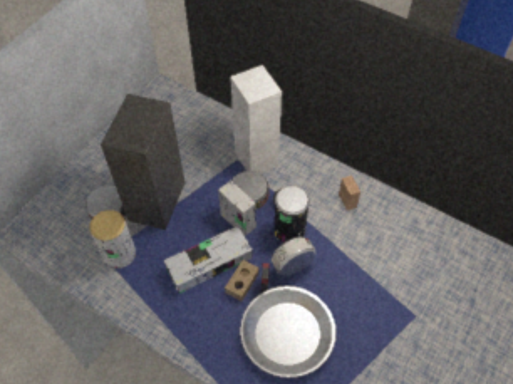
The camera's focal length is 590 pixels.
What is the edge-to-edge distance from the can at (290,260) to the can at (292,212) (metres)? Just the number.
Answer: 0.025
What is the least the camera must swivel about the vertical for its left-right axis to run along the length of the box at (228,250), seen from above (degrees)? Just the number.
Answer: 29
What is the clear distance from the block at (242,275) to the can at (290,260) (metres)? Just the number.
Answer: 0.028
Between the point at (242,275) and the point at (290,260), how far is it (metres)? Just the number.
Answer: 0.111
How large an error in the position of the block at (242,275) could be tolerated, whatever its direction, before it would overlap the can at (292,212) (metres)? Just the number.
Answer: 0.084
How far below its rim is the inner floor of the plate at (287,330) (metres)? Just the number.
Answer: 0.017
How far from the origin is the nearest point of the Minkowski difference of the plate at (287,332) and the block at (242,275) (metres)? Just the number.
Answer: 0.022
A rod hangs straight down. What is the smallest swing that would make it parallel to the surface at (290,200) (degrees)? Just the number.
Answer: 89
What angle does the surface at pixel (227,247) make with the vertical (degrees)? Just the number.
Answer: 90
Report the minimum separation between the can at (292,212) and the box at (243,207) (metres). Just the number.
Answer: 0.038
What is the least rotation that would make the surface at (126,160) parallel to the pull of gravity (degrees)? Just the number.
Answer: 0
